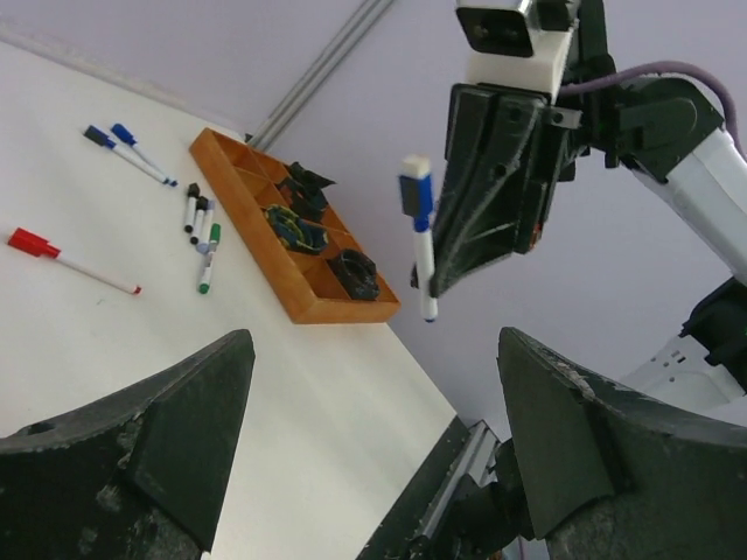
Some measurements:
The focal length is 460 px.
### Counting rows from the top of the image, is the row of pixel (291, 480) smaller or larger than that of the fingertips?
Larger

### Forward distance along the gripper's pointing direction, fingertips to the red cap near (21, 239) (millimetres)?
174 millimetres

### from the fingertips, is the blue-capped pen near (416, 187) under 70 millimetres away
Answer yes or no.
No

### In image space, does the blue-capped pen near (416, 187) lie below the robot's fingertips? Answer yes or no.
No

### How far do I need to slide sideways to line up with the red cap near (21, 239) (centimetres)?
28.2 centimetres left

